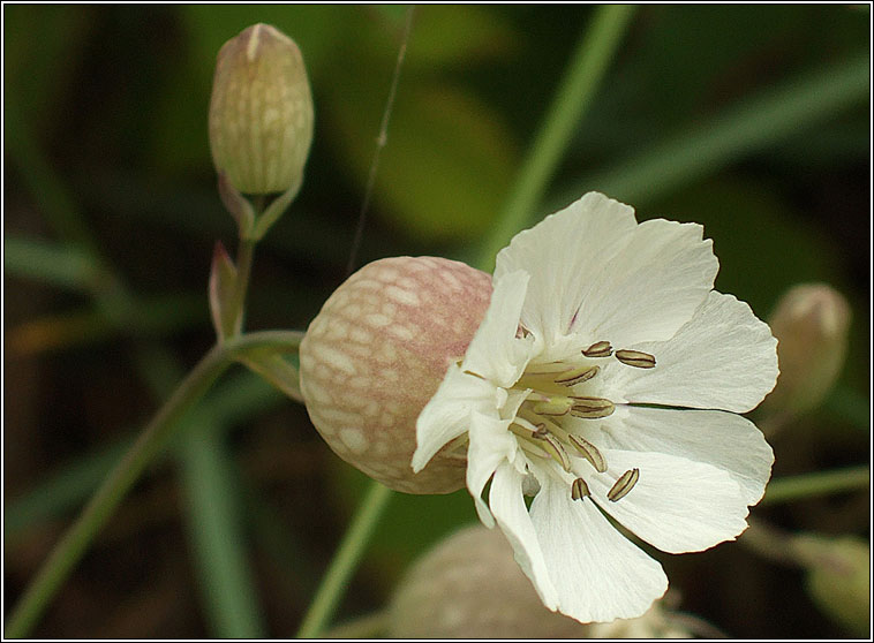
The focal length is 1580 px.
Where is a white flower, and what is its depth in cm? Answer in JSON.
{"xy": [607, 403], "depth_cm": 8.1}
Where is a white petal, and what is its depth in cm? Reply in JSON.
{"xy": [690, 440], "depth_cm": 8.4}
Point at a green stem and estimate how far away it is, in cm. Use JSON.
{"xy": [242, 281], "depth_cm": 9.2}
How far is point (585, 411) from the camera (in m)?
0.081
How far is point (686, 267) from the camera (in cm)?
8.0
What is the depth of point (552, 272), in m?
0.079
